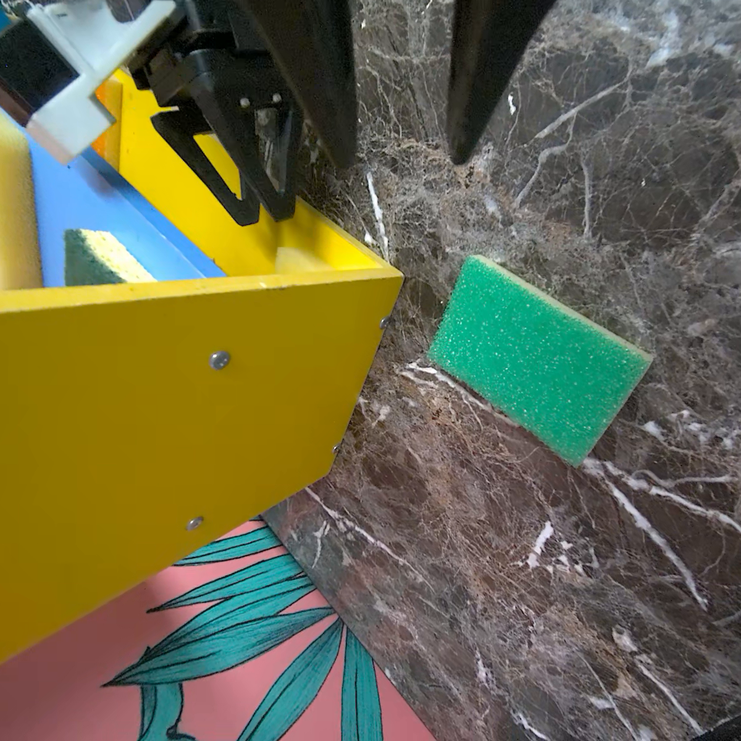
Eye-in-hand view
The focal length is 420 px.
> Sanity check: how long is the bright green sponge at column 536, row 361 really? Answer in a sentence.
I'd put the bright green sponge at column 536, row 361 at 4 inches.
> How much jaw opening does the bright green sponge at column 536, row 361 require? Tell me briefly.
Probably around 3 inches.
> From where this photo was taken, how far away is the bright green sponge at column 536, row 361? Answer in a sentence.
The bright green sponge at column 536, row 361 sits about 9 inches away.
